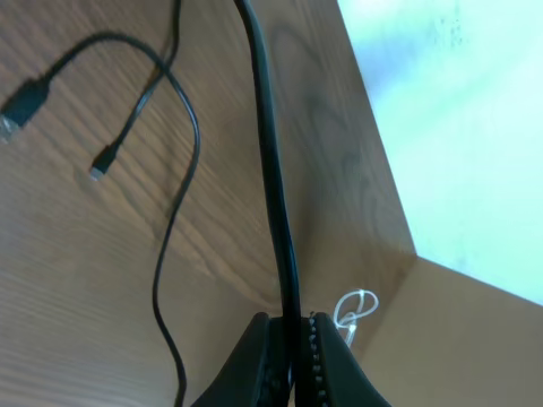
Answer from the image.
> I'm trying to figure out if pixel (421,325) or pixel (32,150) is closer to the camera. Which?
Pixel (32,150).
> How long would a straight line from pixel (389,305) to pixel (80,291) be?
824 mm.
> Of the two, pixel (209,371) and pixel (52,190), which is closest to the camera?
Pixel (52,190).
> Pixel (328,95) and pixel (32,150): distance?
350 mm.
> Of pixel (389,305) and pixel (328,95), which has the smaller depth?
Pixel (328,95).
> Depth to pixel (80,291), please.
327 mm.
